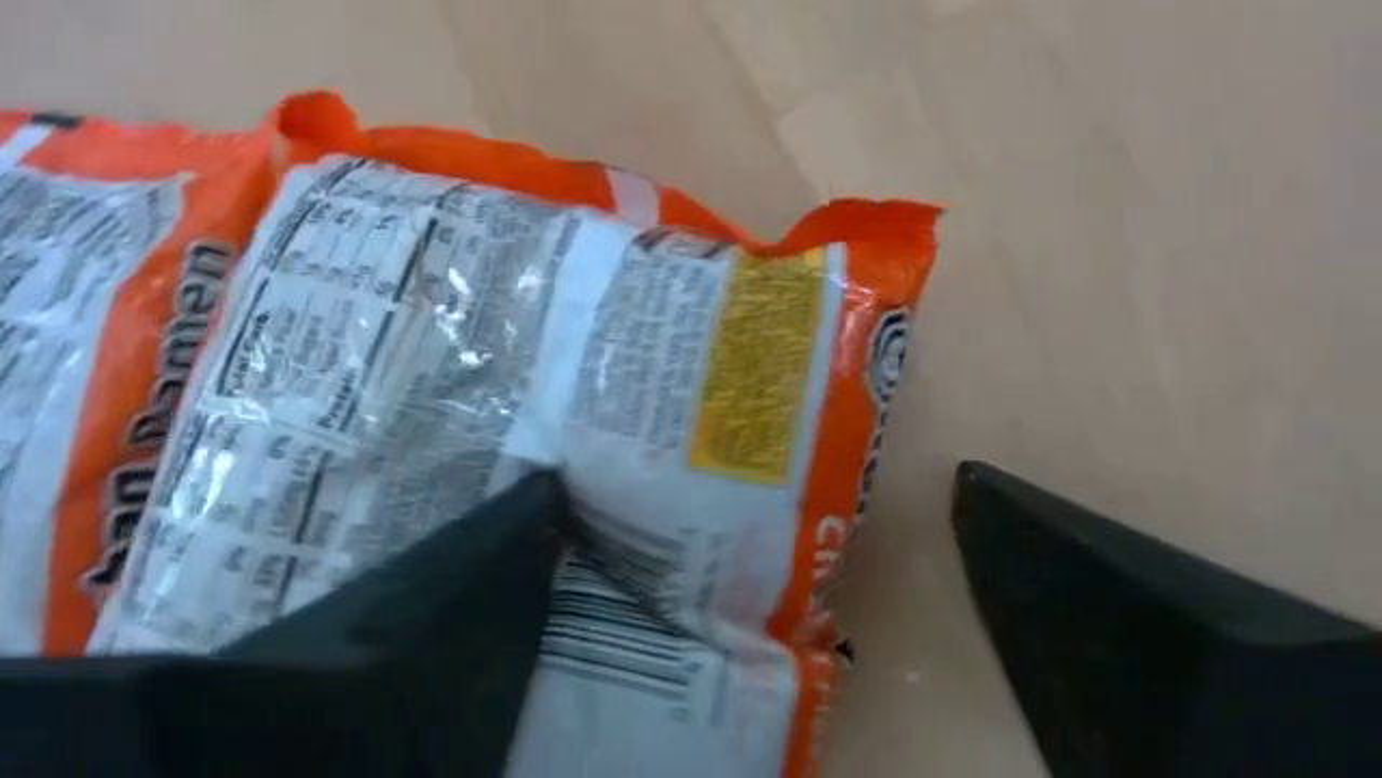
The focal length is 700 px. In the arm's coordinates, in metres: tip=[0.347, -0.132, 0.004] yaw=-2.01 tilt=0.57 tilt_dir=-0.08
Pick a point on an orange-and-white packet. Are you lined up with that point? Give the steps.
Orange-and-white packet: at (540, 411)
Going straight down, the gripper lands at: (756, 503)
Gap right in the image ≈ -0.026 m
Gap up in the image ≈ 0.012 m
Image right, in the arm's axes = (cos(yaw), sin(yaw)) = (cos(-2.01), sin(-2.01)) = (-0.425, -0.905)
Image up, in the arm's axes = (-sin(yaw), cos(yaw)) = (0.905, -0.425)
Move = gap right × image right + gap up × image up = -0.026 × (-0.425, -0.905) + 0.012 × (0.905, -0.425) = (0.022, 0.018) m
Goal = tip + move = (0.347, -0.132) + (0.022, 0.018) = (0.369, -0.114) m
Distance to move = √(0.022² + 0.018²) = 0.028 m
Lined up (within 0.02 m)? 0.028 ≥ 0.02, so no
